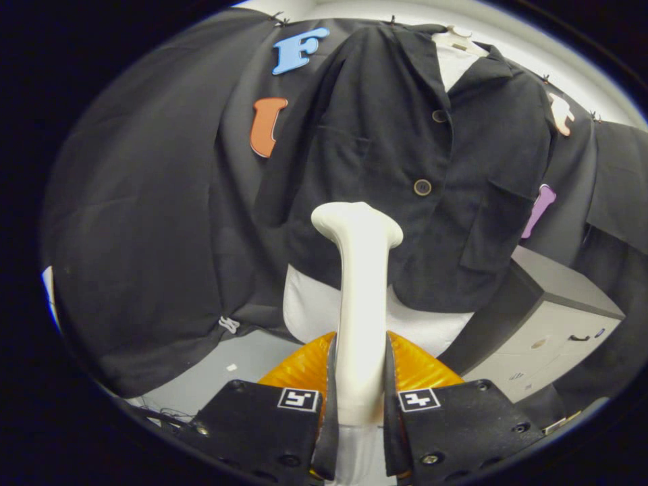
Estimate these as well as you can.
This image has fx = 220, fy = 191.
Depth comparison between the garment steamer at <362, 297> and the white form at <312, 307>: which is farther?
The white form is further.
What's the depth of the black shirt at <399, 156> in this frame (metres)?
About 0.238 m.
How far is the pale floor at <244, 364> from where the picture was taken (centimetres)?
Depth: 98.6 cm.
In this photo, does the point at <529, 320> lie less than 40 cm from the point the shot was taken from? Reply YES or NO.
YES
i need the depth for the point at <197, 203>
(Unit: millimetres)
Estimated at 744 mm.
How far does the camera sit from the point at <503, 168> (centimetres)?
Approximately 20.5 cm.
